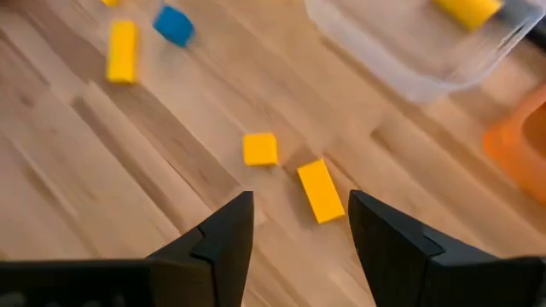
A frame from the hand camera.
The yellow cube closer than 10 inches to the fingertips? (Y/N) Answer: Y
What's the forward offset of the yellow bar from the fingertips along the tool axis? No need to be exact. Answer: 6 inches
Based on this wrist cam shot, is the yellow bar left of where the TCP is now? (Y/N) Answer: N
